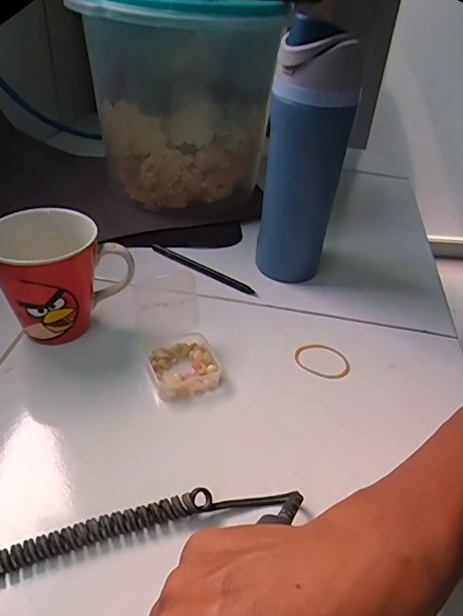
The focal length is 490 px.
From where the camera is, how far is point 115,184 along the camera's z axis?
2.176 ft

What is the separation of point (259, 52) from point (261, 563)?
0.52 metres

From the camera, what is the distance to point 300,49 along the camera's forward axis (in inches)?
15.94

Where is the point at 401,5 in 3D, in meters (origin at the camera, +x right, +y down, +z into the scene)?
(0.631, -1.126, 1.795)

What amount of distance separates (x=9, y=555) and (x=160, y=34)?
590 millimetres

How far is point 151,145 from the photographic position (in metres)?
0.59

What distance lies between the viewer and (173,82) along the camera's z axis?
1.994ft

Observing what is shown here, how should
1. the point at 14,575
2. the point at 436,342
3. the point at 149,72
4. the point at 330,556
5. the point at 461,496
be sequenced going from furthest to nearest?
the point at 149,72
the point at 436,342
the point at 14,575
the point at 461,496
the point at 330,556

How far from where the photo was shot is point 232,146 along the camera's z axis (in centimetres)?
57.4

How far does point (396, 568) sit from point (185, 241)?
42.9 centimetres

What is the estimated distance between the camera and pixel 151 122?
0.60 meters

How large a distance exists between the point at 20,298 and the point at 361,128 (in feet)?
7.03

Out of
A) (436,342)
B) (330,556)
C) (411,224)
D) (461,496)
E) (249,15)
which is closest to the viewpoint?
(330,556)

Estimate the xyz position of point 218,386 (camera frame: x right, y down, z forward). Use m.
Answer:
(-0.011, 0.066, 0.407)

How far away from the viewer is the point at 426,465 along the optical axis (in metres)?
0.27

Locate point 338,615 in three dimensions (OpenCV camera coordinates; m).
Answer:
(0.043, 0.124, 0.197)

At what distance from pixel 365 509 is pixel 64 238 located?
30.4 centimetres

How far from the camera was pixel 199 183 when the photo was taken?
602mm

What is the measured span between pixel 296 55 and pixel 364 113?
1979mm

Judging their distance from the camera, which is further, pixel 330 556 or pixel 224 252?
pixel 224 252

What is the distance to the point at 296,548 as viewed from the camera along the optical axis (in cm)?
22.1

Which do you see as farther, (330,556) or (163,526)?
(163,526)

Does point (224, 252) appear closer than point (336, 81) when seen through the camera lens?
No
